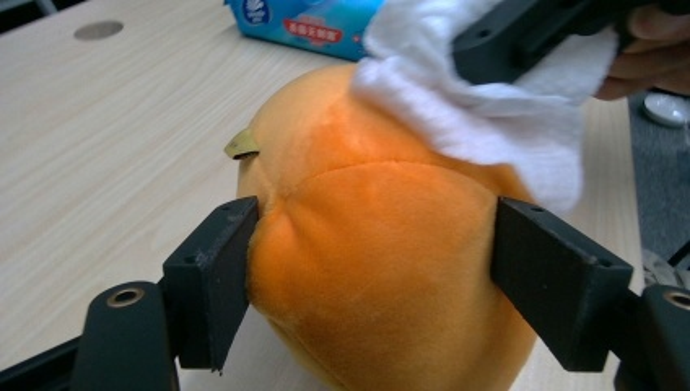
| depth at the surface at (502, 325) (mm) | 92 |
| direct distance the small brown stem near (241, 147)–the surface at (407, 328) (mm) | 67 |
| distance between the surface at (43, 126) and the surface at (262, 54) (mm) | 190 |
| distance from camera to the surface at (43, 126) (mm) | 273 |
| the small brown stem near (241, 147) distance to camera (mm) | 104 |
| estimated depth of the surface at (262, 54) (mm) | 344 |
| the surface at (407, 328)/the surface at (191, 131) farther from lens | surface at (191, 131) |
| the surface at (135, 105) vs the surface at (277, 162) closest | surface at (277, 162) |
